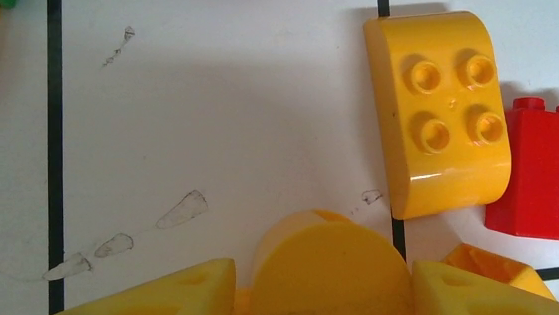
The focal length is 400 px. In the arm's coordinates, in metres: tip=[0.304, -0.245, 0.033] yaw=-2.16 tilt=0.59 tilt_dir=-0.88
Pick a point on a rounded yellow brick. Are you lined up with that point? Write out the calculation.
Rounded yellow brick: pixel (328, 294)
Where the gripper would land: (322, 280)
Error right in the picture ≈ 0.000 m
Error up in the picture ≈ -0.002 m
Picture right, in the arm's axes = (cos(yaw), sin(yaw)) = (cos(-2.16), sin(-2.16)) = (-0.556, -0.831)
Picture up, in the arm's axes = (-sin(yaw), cos(yaw)) = (0.831, -0.556)
Move = error right × picture right + error up × picture up = 0.000 × (-0.556, -0.831) + (-0.002) × (0.831, -0.556) = (-0.002, 0.001) m
Goal = tip + move = (0.304, -0.245) + (-0.002, 0.001) = (0.302, -0.244) m
Length of the move = √((-0.002)² + 0.001²) = 0.002 m
Lined up (within 0.02 m)? 0.002 < 0.02, so yes
